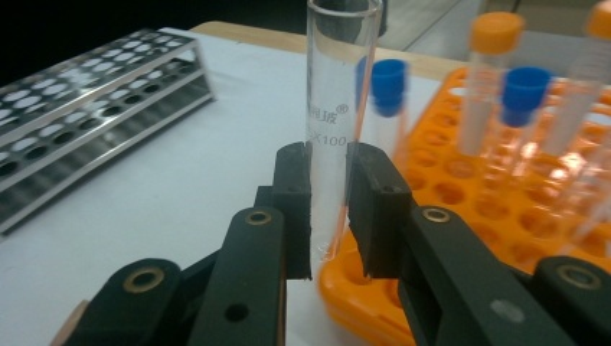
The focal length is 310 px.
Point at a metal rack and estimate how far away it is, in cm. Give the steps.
Location: (79, 114)
Edges: (53, 67), (111, 157)
Apparent size = sqrt((111 - 53)**2 + (157 - 67)**2) = 107 px
Real size ~ 10.9 cm
Distance from the camera = focal length * real size / apparent size = 310 * 10.9 / 107 = 31.6 cm
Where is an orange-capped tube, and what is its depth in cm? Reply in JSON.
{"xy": [494, 33], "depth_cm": 14.1}
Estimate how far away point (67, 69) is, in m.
0.30
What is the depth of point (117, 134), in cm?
30.3
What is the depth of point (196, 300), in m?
0.07
